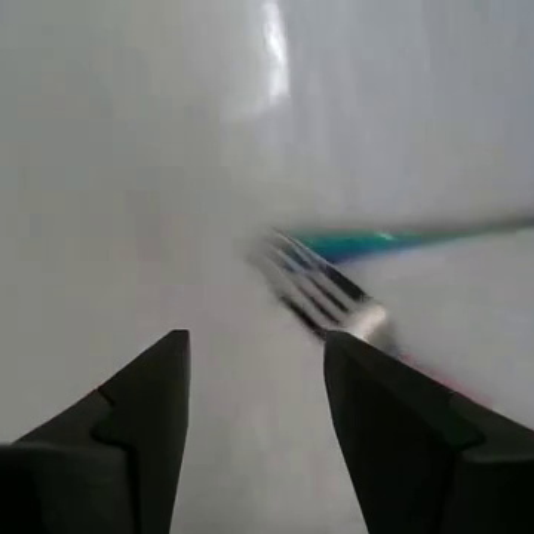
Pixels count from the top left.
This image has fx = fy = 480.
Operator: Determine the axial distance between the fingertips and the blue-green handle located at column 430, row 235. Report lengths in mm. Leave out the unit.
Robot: 99
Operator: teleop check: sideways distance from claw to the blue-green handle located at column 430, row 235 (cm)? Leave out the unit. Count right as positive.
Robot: +8.1
